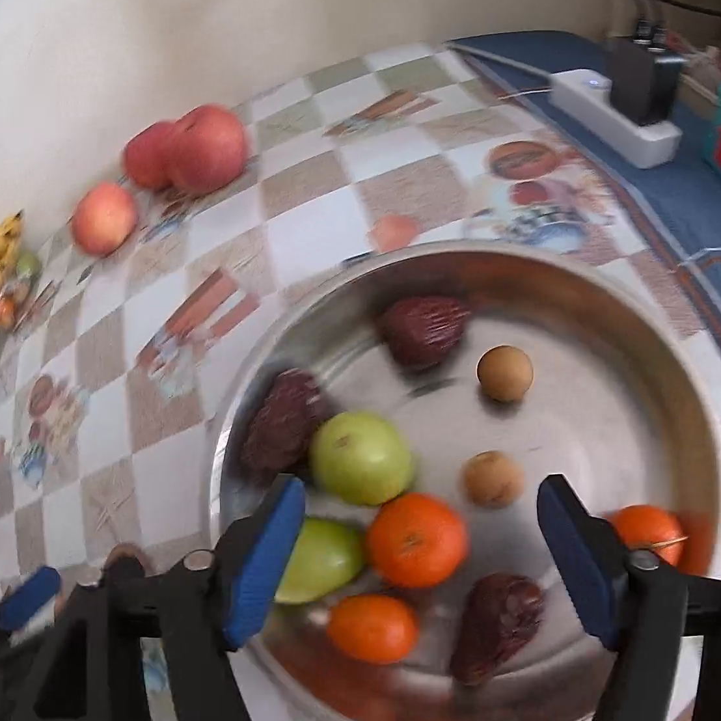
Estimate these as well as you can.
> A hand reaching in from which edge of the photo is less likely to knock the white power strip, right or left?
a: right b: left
b
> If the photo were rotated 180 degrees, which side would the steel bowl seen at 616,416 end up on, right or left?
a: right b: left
b
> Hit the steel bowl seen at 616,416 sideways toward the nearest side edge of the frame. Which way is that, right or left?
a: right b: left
a
